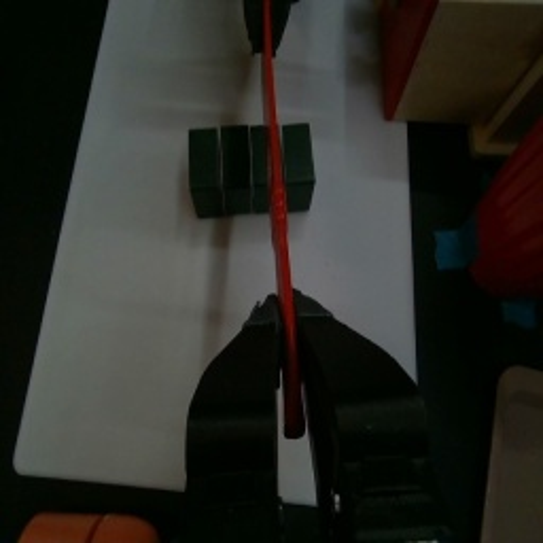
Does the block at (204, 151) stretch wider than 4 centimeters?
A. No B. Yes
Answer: A
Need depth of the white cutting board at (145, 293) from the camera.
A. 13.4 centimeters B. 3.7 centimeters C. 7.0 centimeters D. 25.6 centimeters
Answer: D
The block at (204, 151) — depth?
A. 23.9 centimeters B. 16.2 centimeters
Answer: A
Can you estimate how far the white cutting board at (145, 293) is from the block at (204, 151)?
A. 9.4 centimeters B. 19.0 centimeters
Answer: A
